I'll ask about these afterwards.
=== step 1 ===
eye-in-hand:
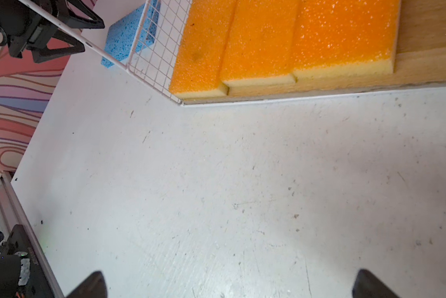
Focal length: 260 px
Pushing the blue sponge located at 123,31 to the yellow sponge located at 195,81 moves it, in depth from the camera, closer
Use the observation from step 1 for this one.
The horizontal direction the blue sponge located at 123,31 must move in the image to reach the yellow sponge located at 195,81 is right.
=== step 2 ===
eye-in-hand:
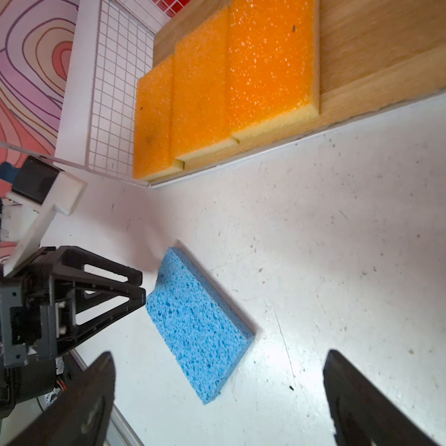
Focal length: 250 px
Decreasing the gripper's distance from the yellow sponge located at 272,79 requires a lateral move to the right.
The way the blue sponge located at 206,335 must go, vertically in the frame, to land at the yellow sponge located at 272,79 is up.
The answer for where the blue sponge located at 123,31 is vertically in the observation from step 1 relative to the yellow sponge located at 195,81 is up.
